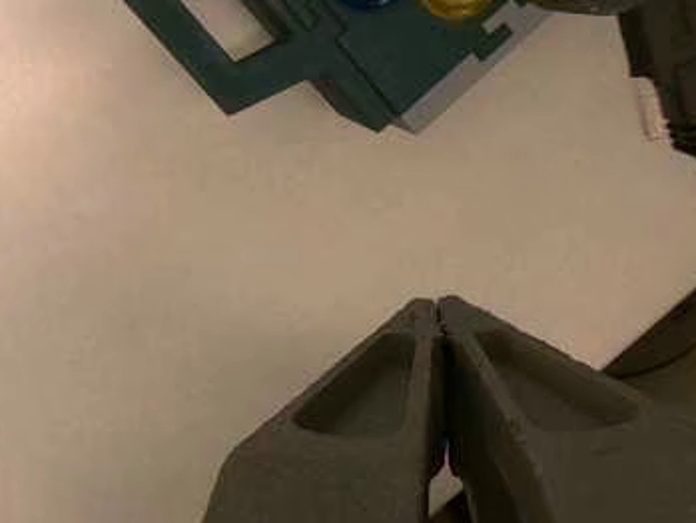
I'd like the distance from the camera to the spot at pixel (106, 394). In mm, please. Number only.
415
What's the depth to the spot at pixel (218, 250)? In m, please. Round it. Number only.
0.41
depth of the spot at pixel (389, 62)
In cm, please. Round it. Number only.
31
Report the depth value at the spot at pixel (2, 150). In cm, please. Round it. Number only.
38
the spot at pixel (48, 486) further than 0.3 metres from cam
yes
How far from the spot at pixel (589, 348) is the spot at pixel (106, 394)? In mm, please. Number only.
247
